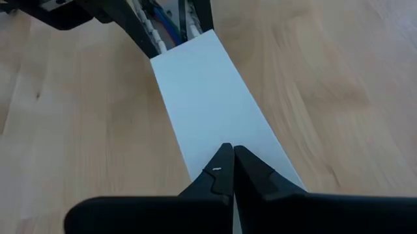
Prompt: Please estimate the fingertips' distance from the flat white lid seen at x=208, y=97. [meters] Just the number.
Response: 0.033

